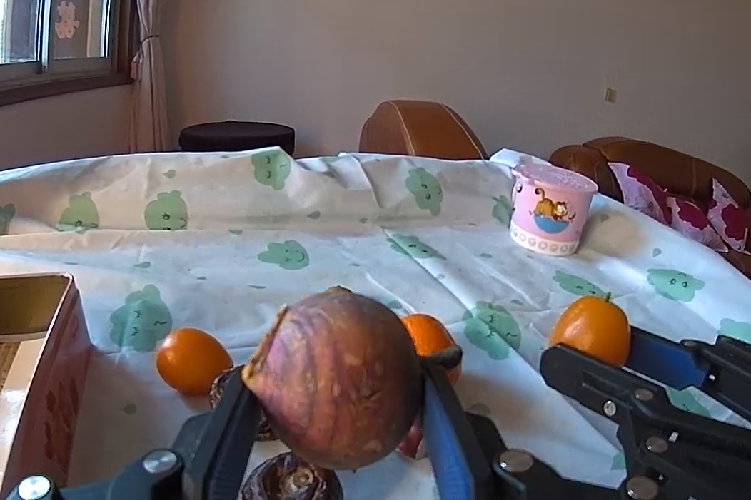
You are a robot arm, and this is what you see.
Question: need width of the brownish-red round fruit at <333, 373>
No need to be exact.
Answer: 4 cm

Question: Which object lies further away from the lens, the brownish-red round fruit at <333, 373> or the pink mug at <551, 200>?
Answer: the pink mug

